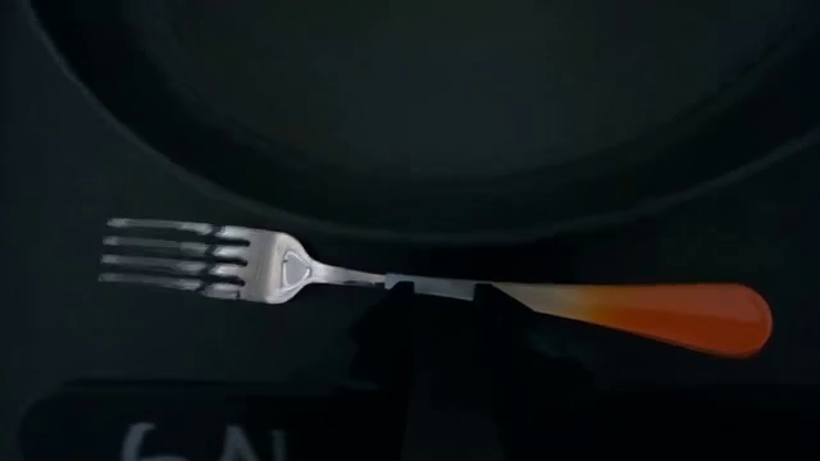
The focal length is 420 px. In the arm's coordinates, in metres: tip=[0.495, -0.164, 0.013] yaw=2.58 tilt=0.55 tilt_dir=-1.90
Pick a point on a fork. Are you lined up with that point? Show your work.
Fork: pixel (436, 284)
Going straight down, the gripper lands at: (451, 306)
Gap right in the image ≈ -0.004 m
Gap up in the image ≈ 0.006 m
Image right, in the arm's axes = (cos(yaw), sin(yaw)) = (cos(2.58), sin(2.58)) = (-0.846, 0.533)
Image up, in the arm's axes = (-sin(yaw), cos(yaw)) = (-0.533, -0.846)
Move = gap right × image right + gap up × image up = -0.004 × (-0.846, 0.533) + 0.006 × (-0.533, -0.846) = (0.000, -0.007) m
Goal = tip + move = (0.495, -0.164) + (0.000, -0.007) = (0.495, -0.171) m
Length of the move = √(0.000² + (-0.007)²) = 0.007 m
Lined up (within 0.02 m)? 0.007 < 0.02, so yes
